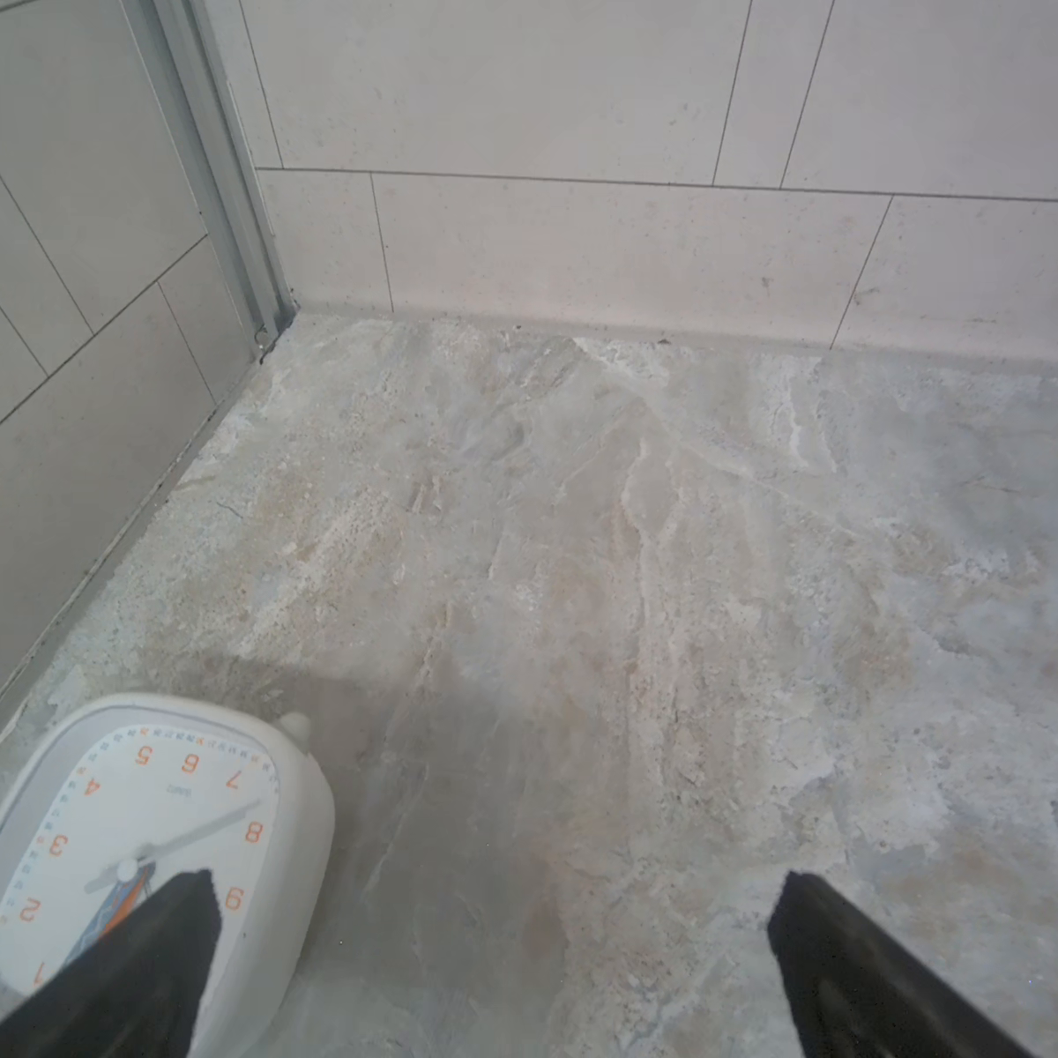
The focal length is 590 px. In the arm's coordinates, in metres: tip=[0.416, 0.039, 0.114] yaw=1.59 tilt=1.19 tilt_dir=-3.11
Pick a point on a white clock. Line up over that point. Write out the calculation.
White clock: at (135, 825)
Going straight down, the gripper lands at: (506, 1004)
Error right in the picture ≈ -0.106 m
Error up in the picture ≈ 0.037 m
Picture right, in the arm's axes = (cos(yaw), sin(yaw)) = (cos(1.59), sin(1.59)) = (-0.019, 1.000)
Picture up, in the arm's axes = (-sin(yaw), cos(yaw)) = (-1.000, -0.019)
Move = error right × picture right + error up × picture up = -0.106 × (-0.019, 1.000) + 0.037 × (-1.000, -0.019) = (-0.035, -0.107) m
Goal = tip + move = (0.416, 0.039) + (-0.035, -0.107) = (0.381, -0.068) m
Distance to move = √((-0.035)² + (-0.107)²) = 0.113 m
Lined up already (within 0.02 m)? 0.113 ≥ 0.02, so no
